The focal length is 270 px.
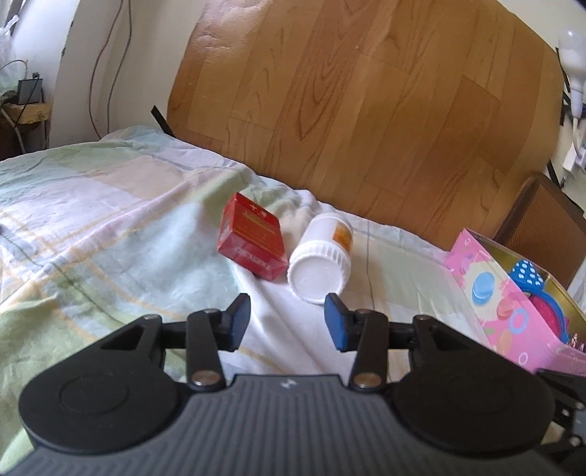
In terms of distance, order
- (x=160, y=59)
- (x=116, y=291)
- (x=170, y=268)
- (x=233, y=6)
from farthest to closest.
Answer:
(x=160, y=59), (x=233, y=6), (x=170, y=268), (x=116, y=291)

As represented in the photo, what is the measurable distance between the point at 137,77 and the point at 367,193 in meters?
0.540

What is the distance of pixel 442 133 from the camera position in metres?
0.389

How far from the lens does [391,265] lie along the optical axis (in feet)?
1.084

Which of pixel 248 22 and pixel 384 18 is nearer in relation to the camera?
pixel 384 18

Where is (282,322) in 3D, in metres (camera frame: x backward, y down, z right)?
(-0.183, 0.060, -0.003)

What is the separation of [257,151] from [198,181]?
0.173 m

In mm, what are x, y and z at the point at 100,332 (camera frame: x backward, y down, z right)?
(-119, 53, -103)

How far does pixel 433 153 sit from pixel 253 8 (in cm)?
41.6

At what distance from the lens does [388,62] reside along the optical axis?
1.180ft

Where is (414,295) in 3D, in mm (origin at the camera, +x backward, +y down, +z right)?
(-281, 68, 145)

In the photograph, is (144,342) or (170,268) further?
(170,268)

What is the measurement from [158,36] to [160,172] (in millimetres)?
344

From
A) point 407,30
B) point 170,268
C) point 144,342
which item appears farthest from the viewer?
point 407,30

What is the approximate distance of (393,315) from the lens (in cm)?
23.7

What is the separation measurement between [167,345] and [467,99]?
519 millimetres

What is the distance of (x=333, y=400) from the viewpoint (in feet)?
0.176

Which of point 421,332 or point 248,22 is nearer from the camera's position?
point 421,332

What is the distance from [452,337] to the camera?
7.4 cm

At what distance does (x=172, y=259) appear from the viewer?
19.9 cm

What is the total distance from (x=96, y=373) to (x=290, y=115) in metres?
0.455

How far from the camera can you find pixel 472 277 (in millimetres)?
327

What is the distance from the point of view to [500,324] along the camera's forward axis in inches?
9.21
